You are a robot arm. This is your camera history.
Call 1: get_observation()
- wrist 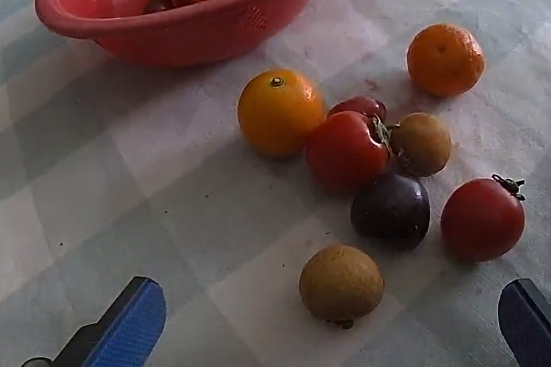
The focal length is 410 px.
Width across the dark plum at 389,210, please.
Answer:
29 millimeters
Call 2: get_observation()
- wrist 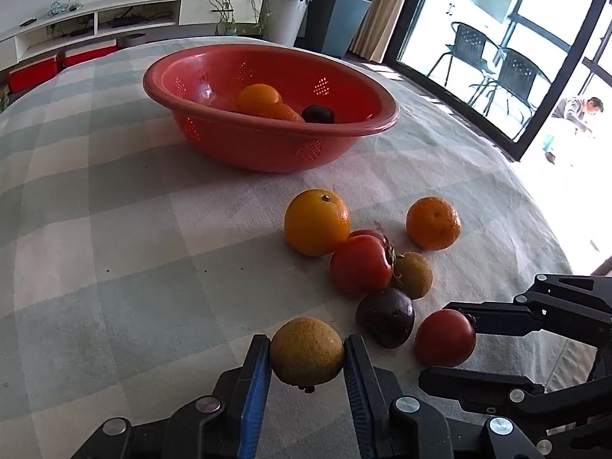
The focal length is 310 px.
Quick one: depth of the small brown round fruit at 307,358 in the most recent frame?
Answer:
106 millimeters
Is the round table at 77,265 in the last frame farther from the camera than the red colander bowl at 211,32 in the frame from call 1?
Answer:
No
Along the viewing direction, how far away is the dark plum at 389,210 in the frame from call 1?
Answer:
146 millimeters
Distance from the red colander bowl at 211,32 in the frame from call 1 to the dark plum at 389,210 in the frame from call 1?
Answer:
114 millimeters
